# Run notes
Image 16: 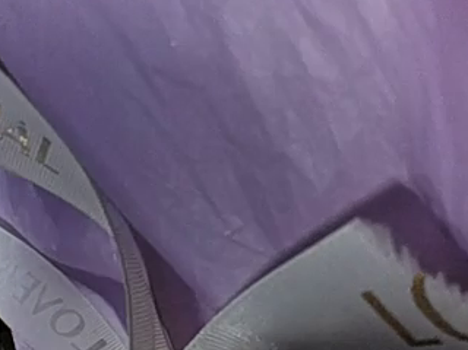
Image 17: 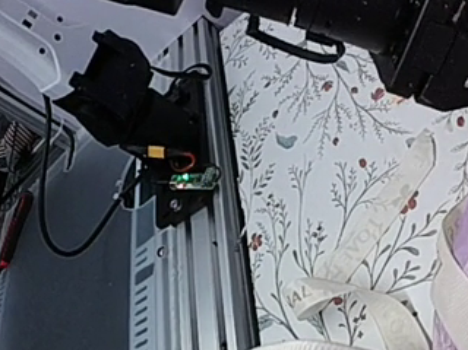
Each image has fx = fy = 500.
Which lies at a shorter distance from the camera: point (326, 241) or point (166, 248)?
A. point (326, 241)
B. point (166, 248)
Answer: A. point (326, 241)
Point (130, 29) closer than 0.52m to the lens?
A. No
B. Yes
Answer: A. No
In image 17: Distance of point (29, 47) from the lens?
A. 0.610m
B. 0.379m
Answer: B. 0.379m
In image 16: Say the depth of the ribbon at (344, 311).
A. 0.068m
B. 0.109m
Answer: A. 0.068m
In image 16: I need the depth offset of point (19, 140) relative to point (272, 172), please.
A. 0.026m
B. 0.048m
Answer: B. 0.048m
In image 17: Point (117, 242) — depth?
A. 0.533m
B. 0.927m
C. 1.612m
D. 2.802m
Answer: A. 0.533m
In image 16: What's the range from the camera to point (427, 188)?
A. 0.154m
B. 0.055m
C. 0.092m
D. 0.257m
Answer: B. 0.055m
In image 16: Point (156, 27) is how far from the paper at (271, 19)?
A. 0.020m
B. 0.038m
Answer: A. 0.020m
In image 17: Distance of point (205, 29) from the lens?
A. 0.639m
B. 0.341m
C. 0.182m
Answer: A. 0.639m
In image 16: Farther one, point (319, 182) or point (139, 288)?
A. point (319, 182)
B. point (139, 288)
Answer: B. point (139, 288)
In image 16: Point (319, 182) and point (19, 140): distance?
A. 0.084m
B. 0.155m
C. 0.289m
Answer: A. 0.084m
